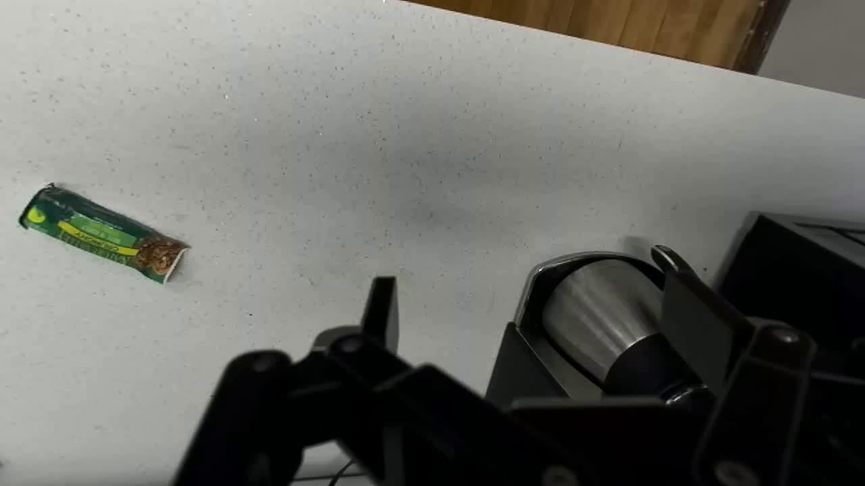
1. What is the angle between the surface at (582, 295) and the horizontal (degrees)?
83 degrees
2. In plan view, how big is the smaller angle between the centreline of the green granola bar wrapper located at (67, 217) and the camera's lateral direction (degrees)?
41 degrees
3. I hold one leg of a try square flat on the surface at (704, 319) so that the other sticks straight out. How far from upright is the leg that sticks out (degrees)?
75 degrees
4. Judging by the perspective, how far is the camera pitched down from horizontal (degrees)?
58 degrees
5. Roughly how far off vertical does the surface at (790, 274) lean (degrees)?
4 degrees
